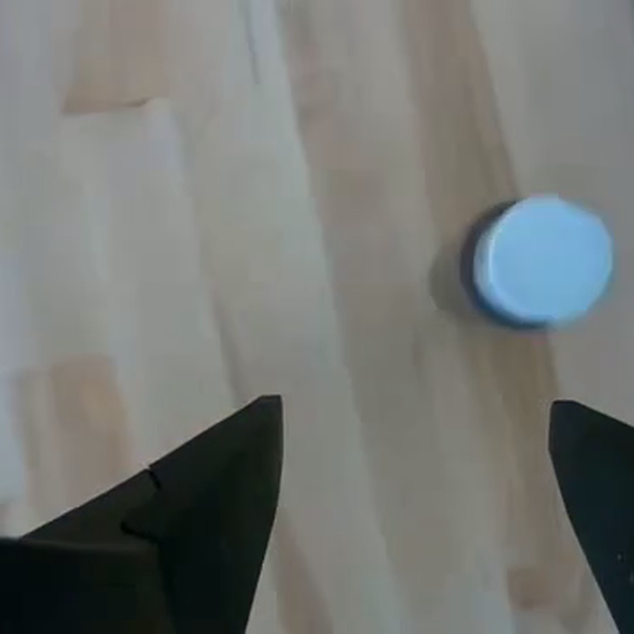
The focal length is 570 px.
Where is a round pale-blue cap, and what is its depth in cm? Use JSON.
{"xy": [541, 261], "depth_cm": 12.3}
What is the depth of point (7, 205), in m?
0.22
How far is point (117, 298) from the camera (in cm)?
22.1
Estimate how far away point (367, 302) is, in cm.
22.1
